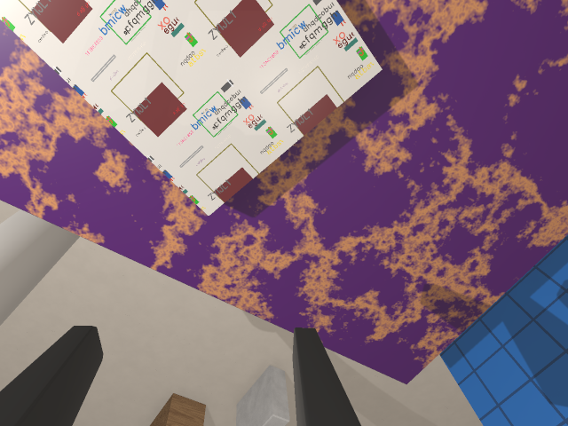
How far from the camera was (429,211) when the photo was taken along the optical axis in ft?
1.014

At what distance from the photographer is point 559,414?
1.282ft

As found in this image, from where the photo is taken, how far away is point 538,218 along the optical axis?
0.322 m

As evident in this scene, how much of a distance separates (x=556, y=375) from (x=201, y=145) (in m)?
0.457

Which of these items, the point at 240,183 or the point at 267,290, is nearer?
the point at 240,183

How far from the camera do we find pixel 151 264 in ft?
1.007

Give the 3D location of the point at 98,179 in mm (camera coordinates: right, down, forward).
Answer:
(-145, -26, 271)

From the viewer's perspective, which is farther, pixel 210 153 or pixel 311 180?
pixel 311 180

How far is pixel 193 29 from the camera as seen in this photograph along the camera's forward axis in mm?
206

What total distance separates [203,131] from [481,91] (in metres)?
0.205

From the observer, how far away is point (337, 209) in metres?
0.301

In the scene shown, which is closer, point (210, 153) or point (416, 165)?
point (210, 153)

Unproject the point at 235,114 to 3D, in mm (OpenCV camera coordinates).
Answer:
(-32, -63, 228)

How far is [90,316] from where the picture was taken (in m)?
1.355

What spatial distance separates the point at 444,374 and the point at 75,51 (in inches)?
73.75

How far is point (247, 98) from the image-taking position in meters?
0.225

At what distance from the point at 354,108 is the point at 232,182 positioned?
106mm

